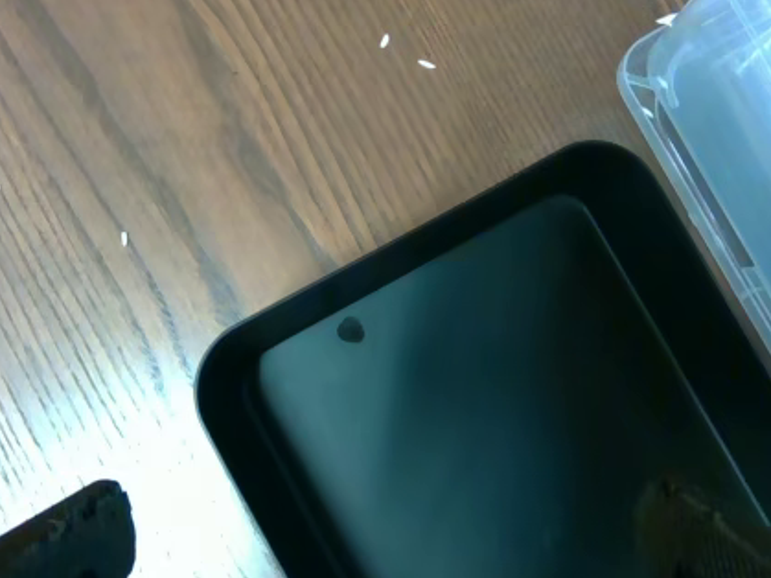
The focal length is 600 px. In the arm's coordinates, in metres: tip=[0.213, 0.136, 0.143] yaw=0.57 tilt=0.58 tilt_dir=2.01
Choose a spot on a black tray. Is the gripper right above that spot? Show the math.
Black tray: at (453, 405)
Going straight down, the gripper lands at: (346, 424)
Offset right in the image ≈ 0.045 m
Offset up in the image ≈ 0.008 m
Image right, in the arm's axes = (cos(yaw), sin(yaw)) = (cos(0.57), sin(0.57)) = (0.842, 0.540)
Image up, in the arm's axes = (-sin(yaw), cos(yaw)) = (-0.540, 0.842)
Move = offset right · image right + offset up · image up = 0.045 · (0.842, 0.540) + 0.008 · (-0.540, 0.842) = (0.034, 0.031) m
Goal = tip + move = (0.213, 0.136) + (0.034, 0.031) = (0.247, 0.167) m
Distance to move = √(0.034² + 0.031²) = 0.046 m
Lined up (within 0.02 m)? 0.046 ≥ 0.02, so no
